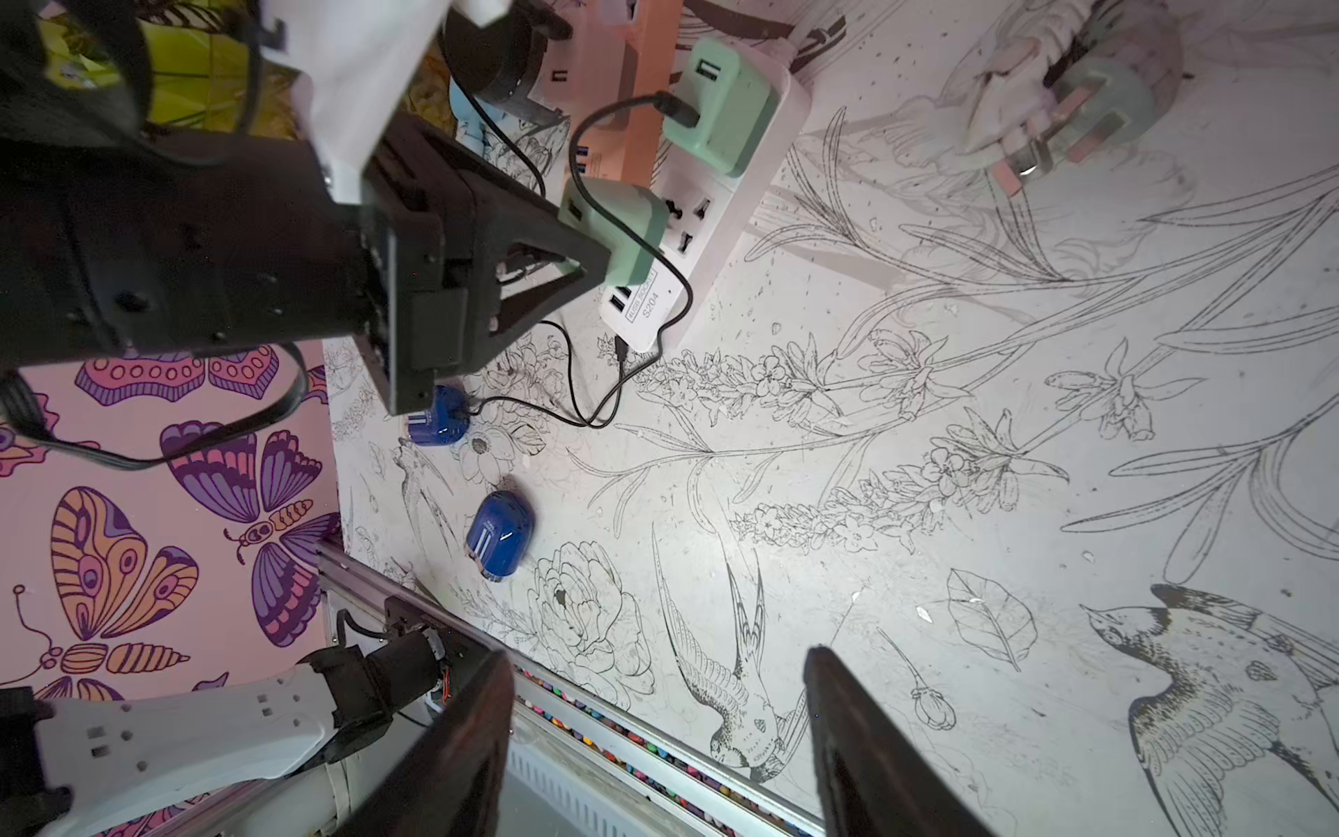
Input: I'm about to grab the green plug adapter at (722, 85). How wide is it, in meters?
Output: 0.048 meters
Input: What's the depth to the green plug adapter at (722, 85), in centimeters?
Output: 19.6 centimeters
